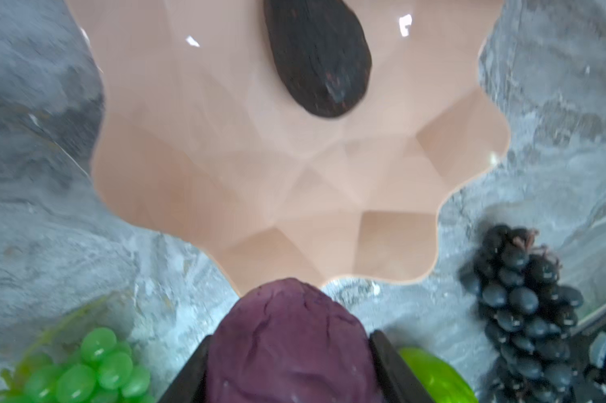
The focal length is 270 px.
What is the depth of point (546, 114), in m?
0.272
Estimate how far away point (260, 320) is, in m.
0.076
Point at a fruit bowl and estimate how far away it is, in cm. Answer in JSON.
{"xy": [248, 178], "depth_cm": 18.6}
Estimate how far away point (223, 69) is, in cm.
18.3
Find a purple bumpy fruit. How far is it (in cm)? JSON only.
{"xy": [290, 366], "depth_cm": 6.7}
